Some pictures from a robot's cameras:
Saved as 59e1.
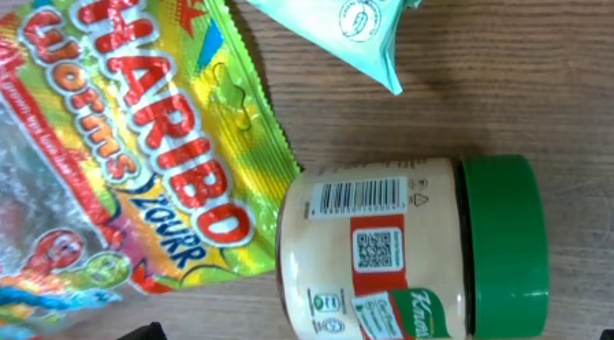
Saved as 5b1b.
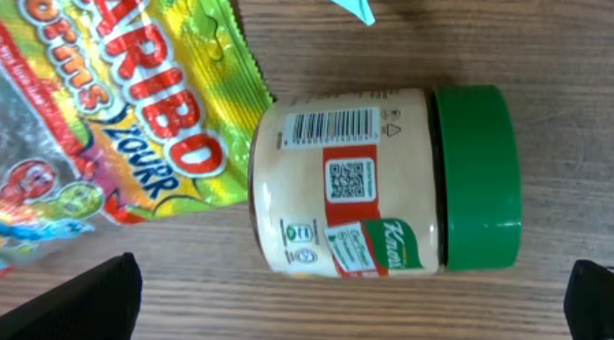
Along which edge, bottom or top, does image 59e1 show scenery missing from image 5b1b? top
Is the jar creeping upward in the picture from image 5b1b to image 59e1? no
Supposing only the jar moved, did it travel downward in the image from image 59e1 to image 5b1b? no
